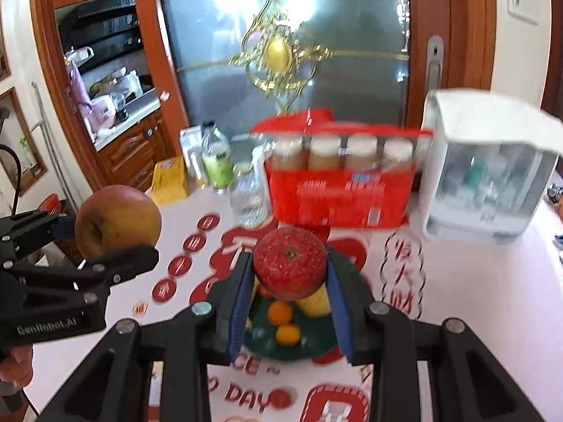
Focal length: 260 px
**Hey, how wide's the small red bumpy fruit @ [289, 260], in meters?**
0.033

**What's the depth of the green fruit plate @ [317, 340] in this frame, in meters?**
0.339

